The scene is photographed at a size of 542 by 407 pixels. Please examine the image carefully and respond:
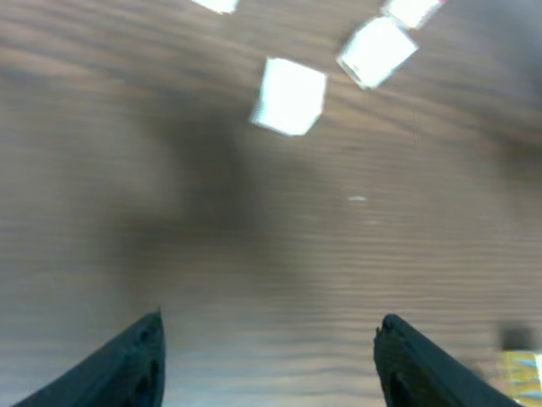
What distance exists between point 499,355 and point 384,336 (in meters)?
0.21

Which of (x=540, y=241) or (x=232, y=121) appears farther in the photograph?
(x=540, y=241)

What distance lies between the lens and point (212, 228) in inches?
8.13

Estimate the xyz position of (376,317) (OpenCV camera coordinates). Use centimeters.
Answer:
(6.4, 6.9, 22.1)

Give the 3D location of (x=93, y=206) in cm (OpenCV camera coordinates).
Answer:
(-9.3, 0.1, 19.0)

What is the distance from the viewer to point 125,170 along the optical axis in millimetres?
201

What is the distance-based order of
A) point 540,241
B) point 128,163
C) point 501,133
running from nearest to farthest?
1. point 128,163
2. point 540,241
3. point 501,133

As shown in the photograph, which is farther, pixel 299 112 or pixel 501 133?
pixel 501 133

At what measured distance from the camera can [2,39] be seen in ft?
0.66

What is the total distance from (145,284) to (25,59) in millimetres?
141

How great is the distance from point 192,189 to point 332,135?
103 millimetres

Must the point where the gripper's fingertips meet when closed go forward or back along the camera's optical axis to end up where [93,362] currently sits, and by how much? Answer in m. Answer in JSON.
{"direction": "back", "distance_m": 0.028}

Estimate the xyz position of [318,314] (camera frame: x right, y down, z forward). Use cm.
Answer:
(2.8, 6.4, 21.1)

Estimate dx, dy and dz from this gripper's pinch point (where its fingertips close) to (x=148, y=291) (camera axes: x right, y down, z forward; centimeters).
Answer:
(-6.2, 1.1, 9.2)

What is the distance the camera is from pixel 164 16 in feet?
0.77

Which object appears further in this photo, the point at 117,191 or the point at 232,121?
the point at 232,121

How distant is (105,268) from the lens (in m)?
0.18

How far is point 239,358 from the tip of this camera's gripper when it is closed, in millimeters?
108

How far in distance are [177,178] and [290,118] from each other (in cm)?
7.6

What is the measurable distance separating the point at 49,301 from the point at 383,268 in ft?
0.61

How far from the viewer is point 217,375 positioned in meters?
0.18

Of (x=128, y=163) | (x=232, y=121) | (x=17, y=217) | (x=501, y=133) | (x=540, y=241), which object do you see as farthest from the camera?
(x=501, y=133)

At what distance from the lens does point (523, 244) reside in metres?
0.28

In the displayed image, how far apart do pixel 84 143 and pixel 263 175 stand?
0.10 meters

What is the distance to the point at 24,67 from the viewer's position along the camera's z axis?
0.653 feet

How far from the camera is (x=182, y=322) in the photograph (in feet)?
0.61

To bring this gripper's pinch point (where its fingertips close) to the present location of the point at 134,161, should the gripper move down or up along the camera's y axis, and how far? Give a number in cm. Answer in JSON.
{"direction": "up", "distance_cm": 5.8}
